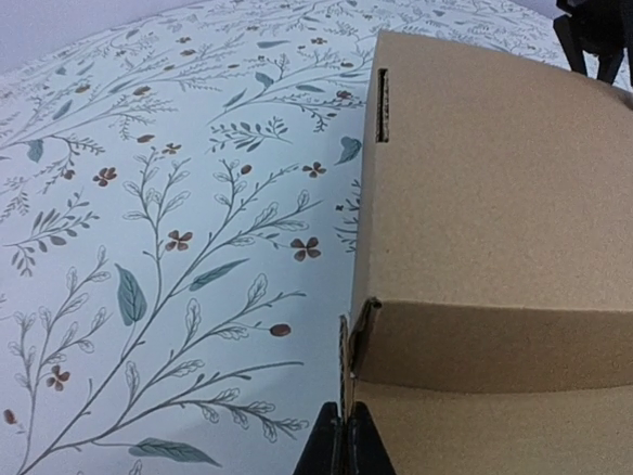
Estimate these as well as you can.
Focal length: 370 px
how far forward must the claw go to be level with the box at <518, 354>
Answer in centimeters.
Looks like 1.4 cm.

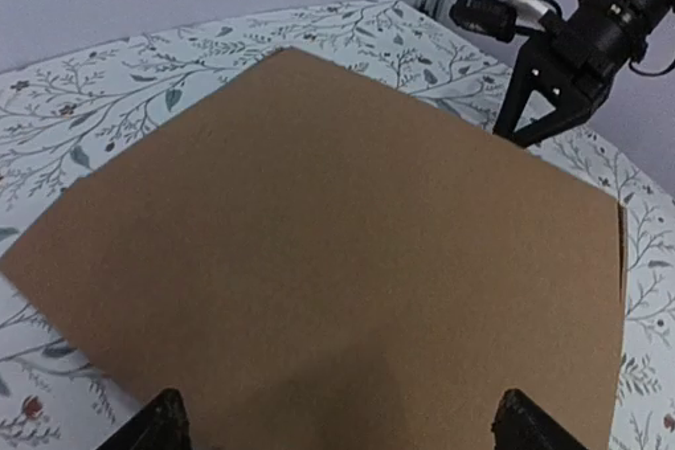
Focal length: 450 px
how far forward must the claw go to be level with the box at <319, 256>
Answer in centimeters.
Looks like 16.6 cm.

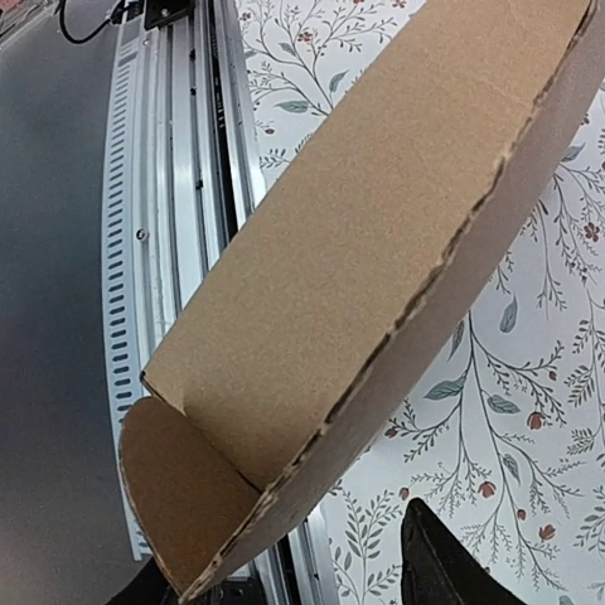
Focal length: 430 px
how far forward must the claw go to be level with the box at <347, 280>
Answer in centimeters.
Looks like 4.6 cm.

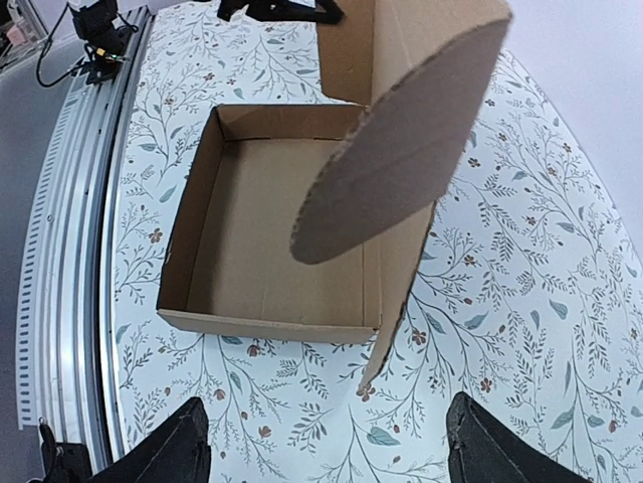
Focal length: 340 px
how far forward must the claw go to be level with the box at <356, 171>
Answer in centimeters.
Looks like 4.2 cm.

